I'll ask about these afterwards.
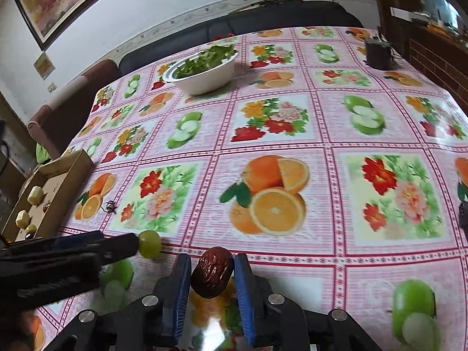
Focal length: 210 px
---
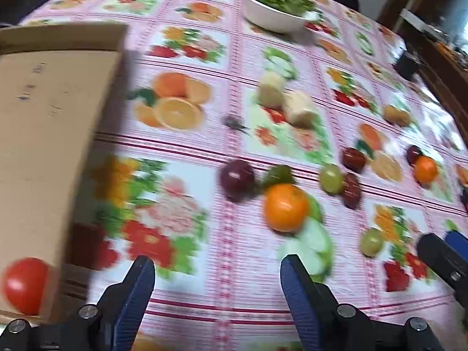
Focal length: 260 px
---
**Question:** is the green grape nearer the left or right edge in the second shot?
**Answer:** right

